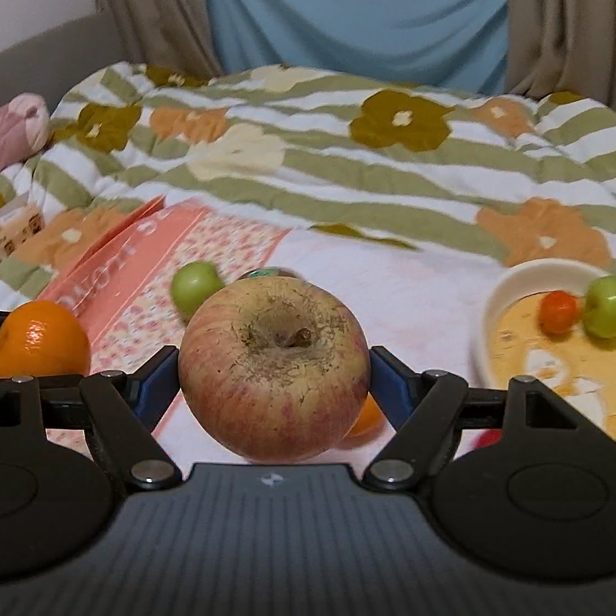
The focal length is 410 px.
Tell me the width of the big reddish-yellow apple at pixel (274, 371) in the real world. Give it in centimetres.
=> 6.1 centimetres
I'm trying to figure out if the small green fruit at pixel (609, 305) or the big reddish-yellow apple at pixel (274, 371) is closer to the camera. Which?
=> the big reddish-yellow apple
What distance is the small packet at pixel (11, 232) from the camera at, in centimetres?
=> 74.4 centimetres
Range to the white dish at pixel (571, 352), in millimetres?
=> 271 millimetres
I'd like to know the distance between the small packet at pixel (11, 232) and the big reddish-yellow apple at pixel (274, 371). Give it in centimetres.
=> 84.5 centimetres
